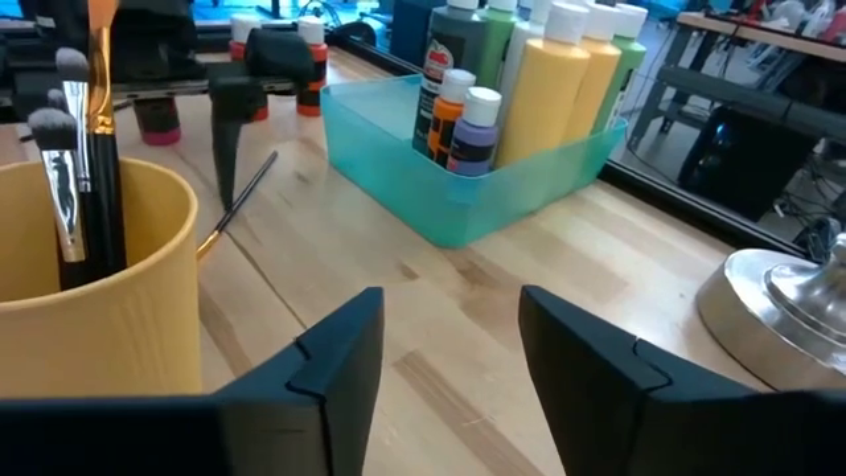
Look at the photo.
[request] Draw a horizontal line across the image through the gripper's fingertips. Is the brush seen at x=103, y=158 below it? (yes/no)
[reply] no
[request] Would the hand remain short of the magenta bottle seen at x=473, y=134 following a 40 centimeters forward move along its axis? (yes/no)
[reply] no
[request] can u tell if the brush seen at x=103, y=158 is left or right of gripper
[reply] left
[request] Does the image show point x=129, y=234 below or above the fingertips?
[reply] above
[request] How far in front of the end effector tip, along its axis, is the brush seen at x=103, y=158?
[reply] 6.0 centimeters
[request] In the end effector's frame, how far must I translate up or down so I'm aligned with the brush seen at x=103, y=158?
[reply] up 2.7 centimeters
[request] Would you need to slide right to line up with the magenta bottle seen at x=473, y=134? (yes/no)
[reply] yes
